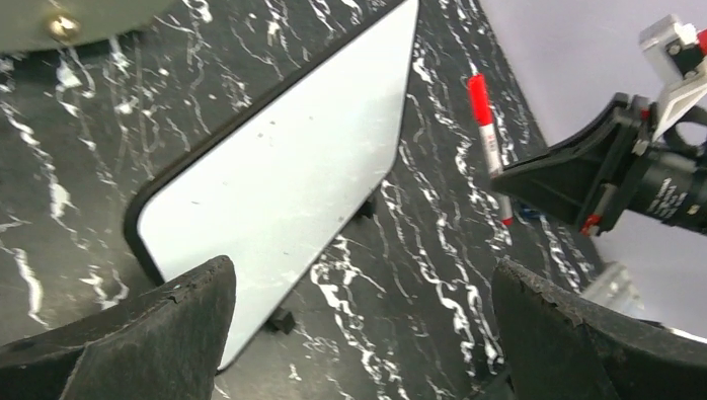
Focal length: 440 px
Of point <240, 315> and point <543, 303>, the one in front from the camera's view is point <543, 303>.
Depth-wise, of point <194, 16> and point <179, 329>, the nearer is point <179, 329>.
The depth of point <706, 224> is 0.30 m.
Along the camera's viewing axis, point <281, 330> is 0.41 m out.
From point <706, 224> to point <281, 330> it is 0.35 m.
